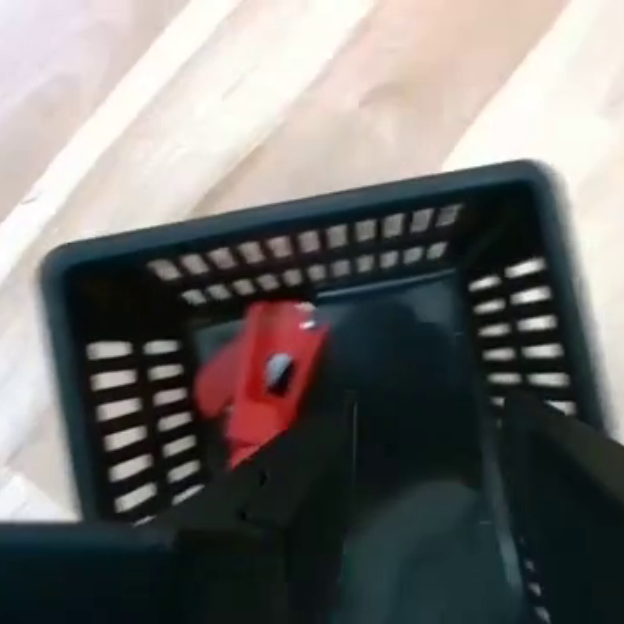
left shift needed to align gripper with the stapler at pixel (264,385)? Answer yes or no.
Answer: Yes
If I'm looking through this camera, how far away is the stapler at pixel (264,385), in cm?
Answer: 14.8
